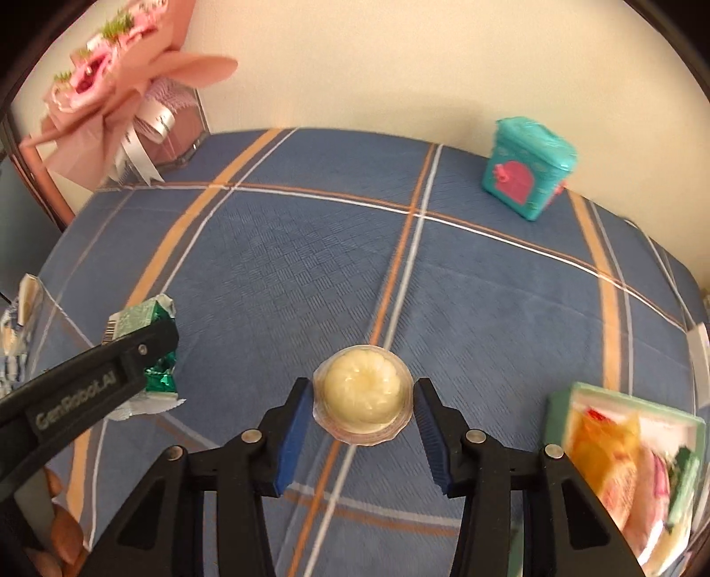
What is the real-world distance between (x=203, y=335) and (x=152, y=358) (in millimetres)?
76

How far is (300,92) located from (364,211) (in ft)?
0.748

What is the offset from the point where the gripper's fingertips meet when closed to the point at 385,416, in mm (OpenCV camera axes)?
(8, 1, -37)

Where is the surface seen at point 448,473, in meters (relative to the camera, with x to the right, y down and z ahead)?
(0.024, 0.044, 0.062)

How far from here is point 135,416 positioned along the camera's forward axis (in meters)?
0.148

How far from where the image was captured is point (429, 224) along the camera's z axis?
0.721 ft

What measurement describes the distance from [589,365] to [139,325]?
312 millimetres

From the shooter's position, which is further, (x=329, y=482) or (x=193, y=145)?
(x=193, y=145)

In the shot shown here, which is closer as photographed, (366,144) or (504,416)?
(504,416)

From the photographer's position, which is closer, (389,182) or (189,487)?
(189,487)

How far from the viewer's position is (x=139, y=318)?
0.385 feet

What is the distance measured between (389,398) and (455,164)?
28.9 centimetres

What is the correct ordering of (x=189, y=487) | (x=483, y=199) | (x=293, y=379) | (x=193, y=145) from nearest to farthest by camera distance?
(x=189, y=487), (x=293, y=379), (x=483, y=199), (x=193, y=145)

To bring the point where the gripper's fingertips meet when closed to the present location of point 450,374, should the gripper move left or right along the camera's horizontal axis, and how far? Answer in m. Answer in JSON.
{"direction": "right", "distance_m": 0.057}

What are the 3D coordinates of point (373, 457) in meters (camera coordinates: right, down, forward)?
(0.008, 0.084, 0.144)

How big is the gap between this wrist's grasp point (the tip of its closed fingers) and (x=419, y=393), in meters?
0.035

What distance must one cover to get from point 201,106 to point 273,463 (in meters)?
0.505

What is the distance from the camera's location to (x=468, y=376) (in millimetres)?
163

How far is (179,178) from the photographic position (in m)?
0.282

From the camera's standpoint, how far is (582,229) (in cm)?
22.8

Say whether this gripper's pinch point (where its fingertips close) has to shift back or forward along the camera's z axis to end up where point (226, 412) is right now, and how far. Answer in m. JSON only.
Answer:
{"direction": "forward", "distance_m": 0.025}

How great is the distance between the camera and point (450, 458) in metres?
0.066

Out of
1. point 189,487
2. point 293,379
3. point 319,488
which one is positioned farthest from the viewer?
point 293,379

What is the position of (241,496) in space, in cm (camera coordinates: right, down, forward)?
(-2.8, 4.3, 4.9)

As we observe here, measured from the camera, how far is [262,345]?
175mm

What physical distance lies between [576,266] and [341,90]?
34.0cm

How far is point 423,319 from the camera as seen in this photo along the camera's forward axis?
0.594 ft
